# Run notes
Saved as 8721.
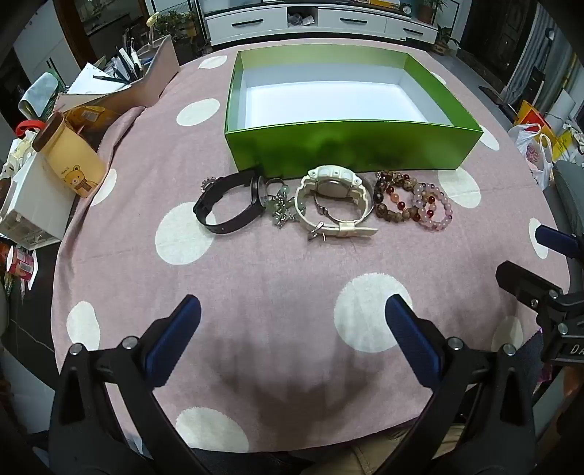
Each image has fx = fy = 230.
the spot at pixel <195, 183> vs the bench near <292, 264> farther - the spot at pixel <195, 183>
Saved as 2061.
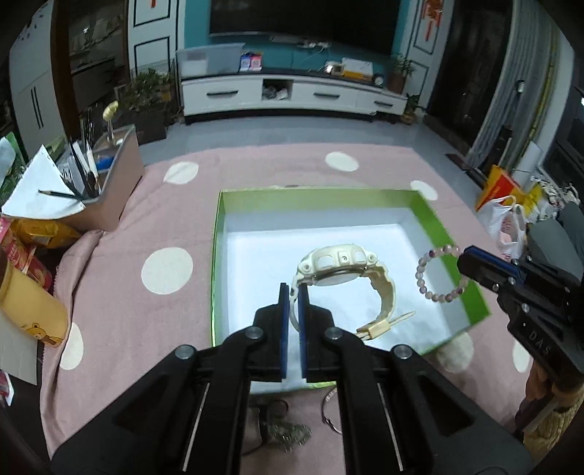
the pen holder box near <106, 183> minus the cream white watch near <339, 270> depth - 11.7cm
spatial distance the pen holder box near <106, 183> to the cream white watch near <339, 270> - 33.1cm
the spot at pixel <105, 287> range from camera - 20.9cm
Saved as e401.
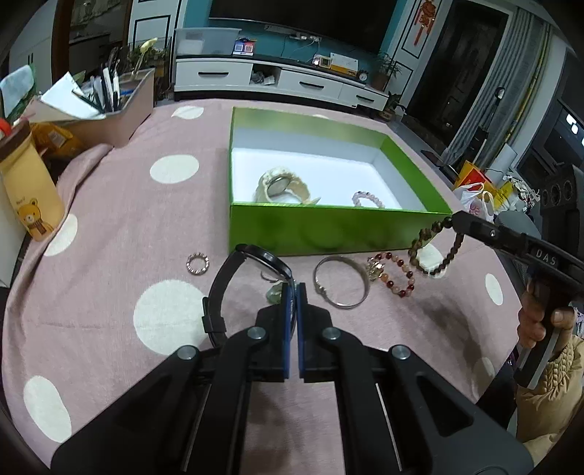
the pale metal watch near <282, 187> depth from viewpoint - 26.7cm
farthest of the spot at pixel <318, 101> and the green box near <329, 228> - the spot at pixel <318, 101>
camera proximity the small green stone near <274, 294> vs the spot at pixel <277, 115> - the small green stone near <274, 294>
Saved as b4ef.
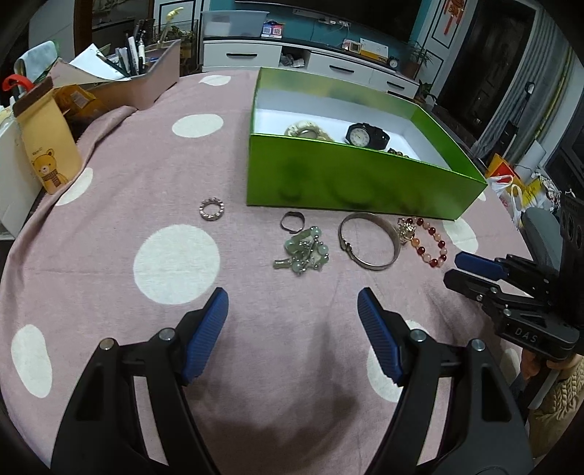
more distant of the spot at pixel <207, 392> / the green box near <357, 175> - the green box near <357, 175>
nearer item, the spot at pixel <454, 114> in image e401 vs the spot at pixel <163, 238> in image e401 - the spot at pixel <163, 238> in image e401
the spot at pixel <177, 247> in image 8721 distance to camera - 20.1cm
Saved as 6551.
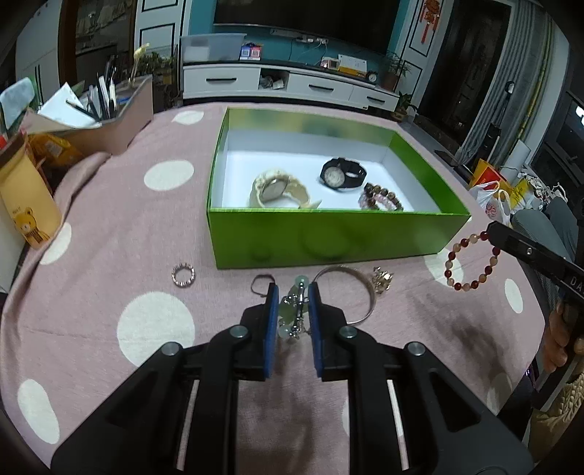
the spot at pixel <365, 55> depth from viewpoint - 164.0cm
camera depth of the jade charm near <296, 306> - 12.5cm
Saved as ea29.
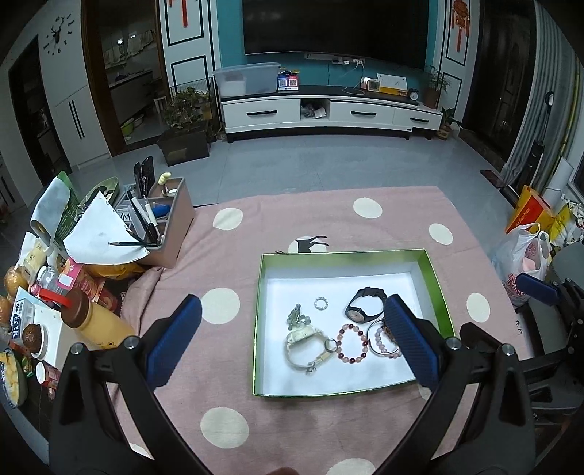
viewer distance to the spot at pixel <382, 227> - 47.0cm
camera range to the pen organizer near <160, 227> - 37.9cm
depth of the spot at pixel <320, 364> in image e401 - 6.6cm
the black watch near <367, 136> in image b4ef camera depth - 26.8cm
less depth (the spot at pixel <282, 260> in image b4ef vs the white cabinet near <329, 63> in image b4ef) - the spot at pixel <282, 260> in image b4ef
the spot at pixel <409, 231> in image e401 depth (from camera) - 24.3cm
